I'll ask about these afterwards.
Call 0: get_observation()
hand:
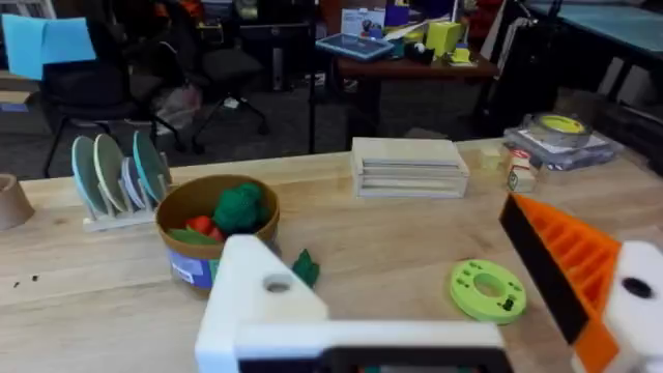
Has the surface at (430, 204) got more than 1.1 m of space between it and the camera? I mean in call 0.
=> nope
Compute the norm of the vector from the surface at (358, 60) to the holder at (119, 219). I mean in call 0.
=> 1.25 m
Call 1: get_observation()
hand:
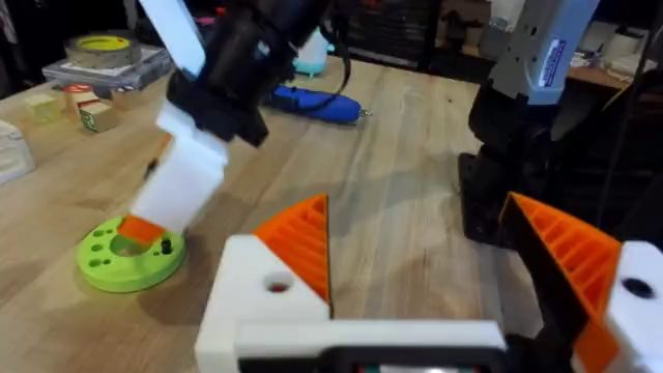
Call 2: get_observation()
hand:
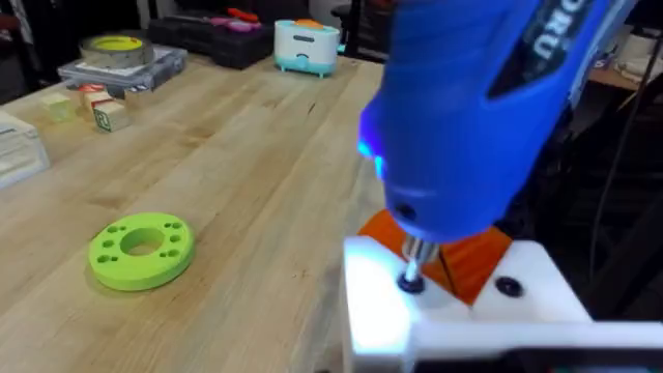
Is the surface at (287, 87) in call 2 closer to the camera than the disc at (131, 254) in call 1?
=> nope
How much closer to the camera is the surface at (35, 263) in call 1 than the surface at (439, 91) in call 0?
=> 3.14 m
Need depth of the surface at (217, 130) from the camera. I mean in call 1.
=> 0.24 m
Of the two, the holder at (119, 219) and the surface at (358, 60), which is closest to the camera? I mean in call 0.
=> the holder at (119, 219)
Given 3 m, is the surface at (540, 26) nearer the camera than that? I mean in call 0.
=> yep
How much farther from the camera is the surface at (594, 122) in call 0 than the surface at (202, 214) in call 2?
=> 0.45 m
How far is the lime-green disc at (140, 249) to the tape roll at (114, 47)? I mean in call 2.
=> 0.49 m
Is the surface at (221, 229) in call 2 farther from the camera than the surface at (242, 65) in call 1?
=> yep
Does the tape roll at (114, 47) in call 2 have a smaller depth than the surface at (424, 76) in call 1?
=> yep
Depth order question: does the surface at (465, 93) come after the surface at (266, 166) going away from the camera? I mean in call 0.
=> yep
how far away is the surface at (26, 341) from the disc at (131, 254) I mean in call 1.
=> 0.10 m
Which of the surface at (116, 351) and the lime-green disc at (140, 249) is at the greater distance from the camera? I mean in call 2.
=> the lime-green disc at (140, 249)
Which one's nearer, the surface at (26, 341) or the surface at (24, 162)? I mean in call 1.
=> the surface at (26, 341)
